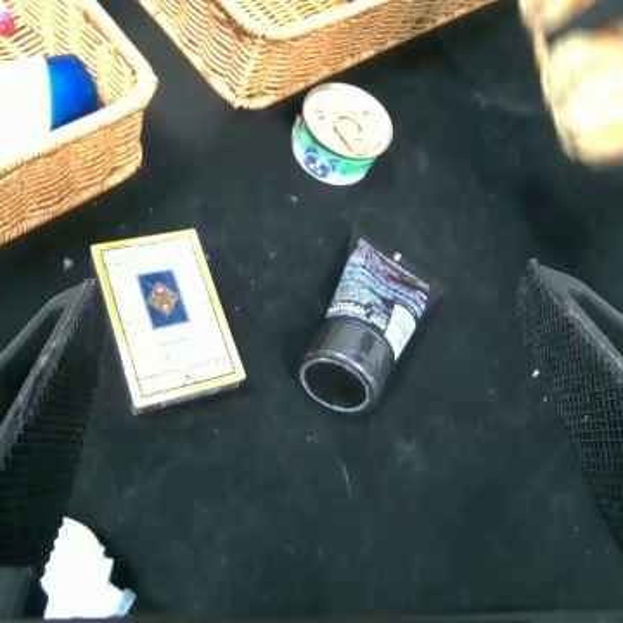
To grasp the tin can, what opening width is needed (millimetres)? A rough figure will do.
Approximately 59mm.

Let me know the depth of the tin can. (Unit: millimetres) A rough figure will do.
Approximately 375mm.

